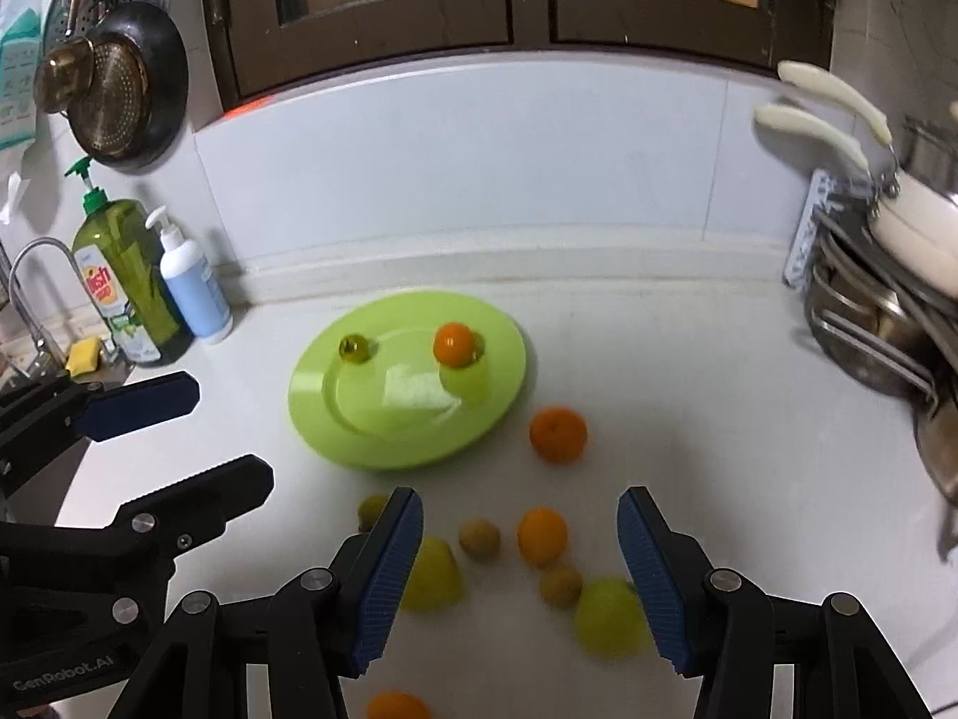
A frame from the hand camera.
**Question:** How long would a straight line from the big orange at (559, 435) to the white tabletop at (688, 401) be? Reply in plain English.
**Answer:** Straight line: 13.5 cm.

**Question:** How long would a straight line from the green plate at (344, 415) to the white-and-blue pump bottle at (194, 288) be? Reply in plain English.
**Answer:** Straight line: 26.5 cm.

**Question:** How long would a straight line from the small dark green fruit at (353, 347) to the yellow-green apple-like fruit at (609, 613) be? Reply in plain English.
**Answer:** Straight line: 31.9 cm.

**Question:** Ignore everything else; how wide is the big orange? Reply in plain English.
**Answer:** Maybe 4.2 cm.

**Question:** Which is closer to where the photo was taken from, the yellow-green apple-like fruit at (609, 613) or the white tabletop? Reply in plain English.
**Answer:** Going with the yellow-green apple-like fruit.

